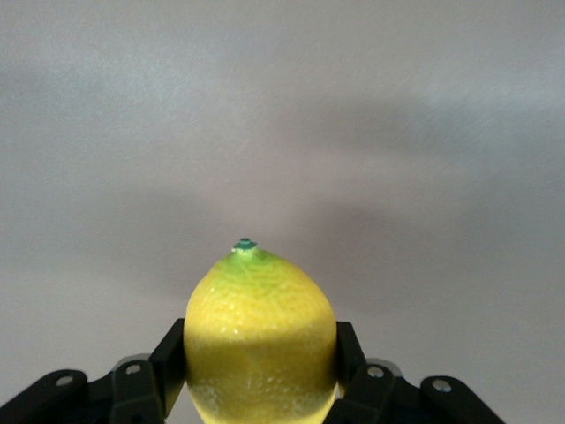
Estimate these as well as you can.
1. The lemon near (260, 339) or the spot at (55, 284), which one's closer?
the lemon near (260, 339)
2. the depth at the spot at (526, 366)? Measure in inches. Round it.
approx. 11 in
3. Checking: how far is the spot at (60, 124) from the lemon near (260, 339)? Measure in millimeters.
approx. 204 mm
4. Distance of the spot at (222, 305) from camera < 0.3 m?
yes
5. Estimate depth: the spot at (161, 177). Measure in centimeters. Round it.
approx. 23 cm
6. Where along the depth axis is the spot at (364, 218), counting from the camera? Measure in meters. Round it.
approx. 0.24 m
